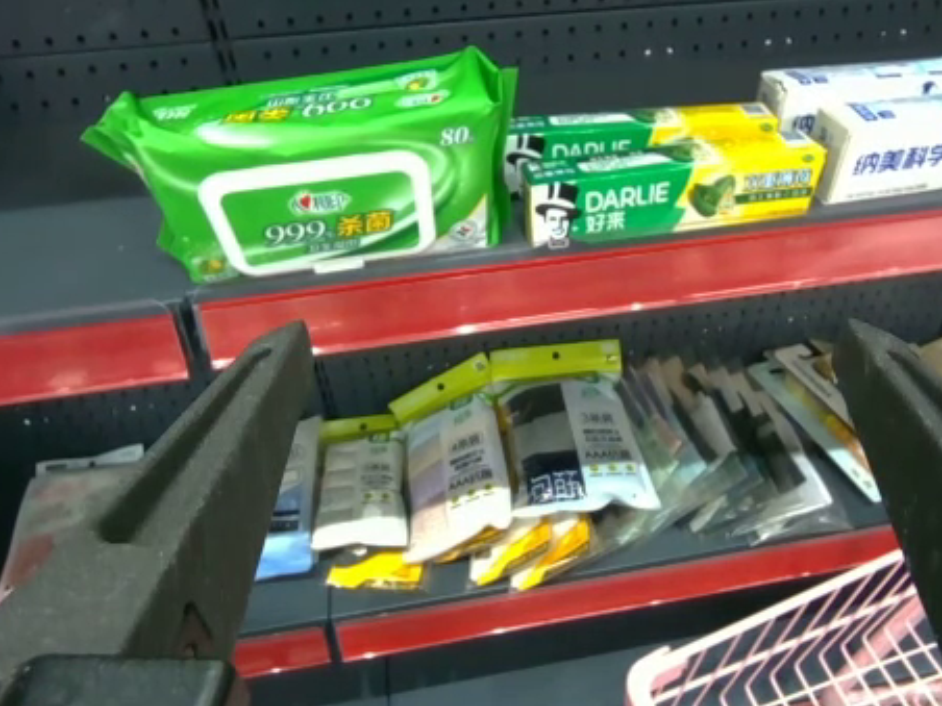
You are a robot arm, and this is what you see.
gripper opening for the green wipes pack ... 106 millimetres
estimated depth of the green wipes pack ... 350 millimetres
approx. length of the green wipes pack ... 184 millimetres
